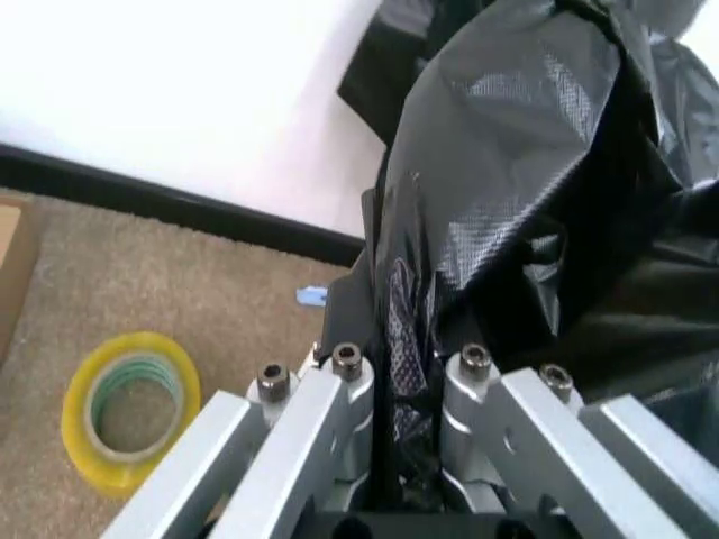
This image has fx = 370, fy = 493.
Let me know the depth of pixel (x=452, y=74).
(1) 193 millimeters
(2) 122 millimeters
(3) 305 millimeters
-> 2
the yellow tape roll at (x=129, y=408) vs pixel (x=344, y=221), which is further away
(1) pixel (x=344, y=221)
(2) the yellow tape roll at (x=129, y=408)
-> 1
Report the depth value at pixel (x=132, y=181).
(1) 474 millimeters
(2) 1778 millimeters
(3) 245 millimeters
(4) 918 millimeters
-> 1
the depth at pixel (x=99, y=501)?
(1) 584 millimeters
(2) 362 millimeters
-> 2
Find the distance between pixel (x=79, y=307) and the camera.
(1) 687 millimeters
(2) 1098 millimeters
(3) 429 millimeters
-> 3
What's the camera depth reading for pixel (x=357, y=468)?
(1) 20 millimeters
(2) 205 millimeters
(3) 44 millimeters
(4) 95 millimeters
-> 4
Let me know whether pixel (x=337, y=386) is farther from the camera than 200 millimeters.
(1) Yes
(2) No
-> 2
